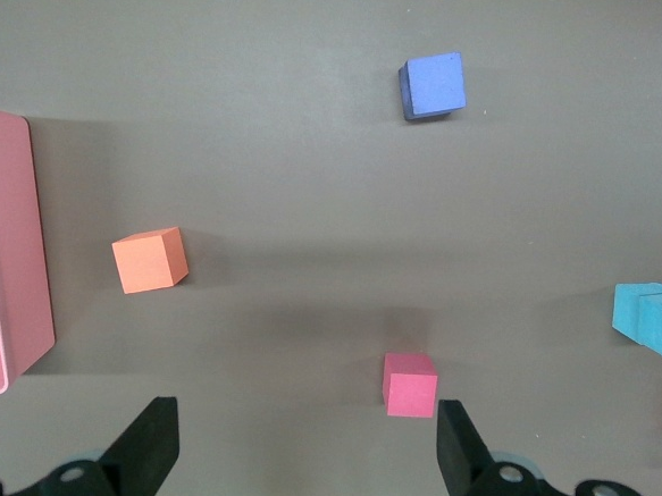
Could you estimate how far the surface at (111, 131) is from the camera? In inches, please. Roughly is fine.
21 inches
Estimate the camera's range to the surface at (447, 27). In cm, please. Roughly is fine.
52 centimetres
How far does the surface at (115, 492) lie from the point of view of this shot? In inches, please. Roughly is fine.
4 inches
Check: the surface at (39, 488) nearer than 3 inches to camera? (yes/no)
no
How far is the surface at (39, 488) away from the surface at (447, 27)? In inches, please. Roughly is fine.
22 inches
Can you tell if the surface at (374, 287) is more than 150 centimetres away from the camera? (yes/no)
no
